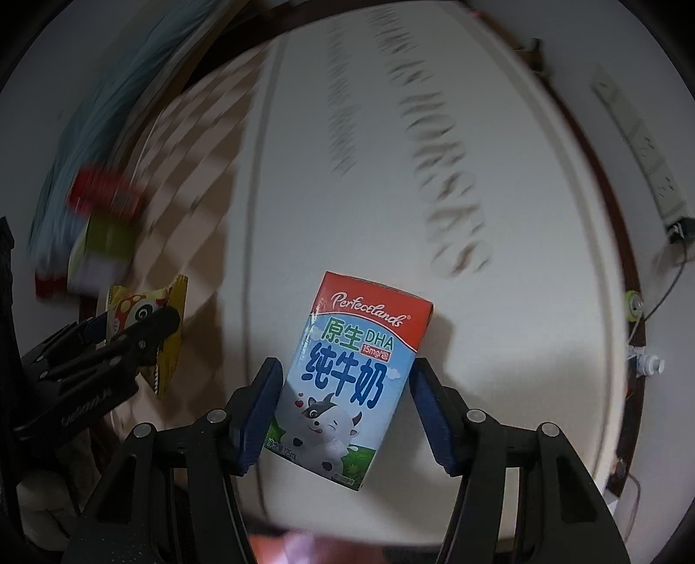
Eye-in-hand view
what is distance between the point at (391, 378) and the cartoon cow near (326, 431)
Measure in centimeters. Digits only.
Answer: 3.1
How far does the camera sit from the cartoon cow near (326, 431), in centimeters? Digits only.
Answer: 8.8
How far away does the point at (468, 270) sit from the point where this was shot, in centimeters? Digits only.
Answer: 12.9
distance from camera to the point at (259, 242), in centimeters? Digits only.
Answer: 17.7
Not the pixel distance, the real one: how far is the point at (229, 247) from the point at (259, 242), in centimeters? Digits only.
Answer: 3.0
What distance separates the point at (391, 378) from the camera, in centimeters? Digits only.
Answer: 9.2
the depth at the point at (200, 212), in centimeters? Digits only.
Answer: 20.8
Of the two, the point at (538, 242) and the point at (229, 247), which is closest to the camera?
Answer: point at (538, 242)
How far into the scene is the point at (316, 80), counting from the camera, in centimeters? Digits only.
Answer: 19.2
